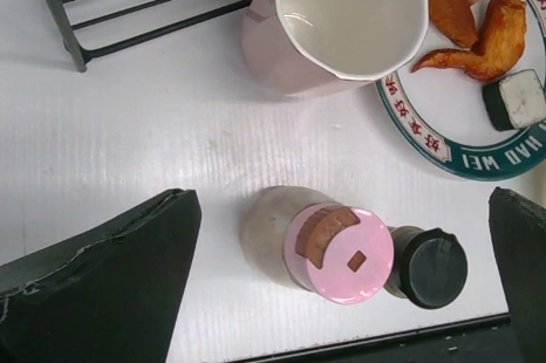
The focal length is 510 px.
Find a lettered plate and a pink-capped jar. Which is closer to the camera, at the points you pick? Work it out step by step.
Lettered plate: pixel (431, 97), depth ~ 38.7 cm
Pink-capped jar: pixel (316, 244), depth ~ 24.0 cm
Comparison: 24.0 < 38.7
Closer to the camera: pink-capped jar
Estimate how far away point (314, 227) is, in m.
0.24
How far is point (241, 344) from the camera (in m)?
0.33
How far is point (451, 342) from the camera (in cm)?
39.0
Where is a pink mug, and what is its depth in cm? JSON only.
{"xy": [338, 15], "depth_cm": 31.7}
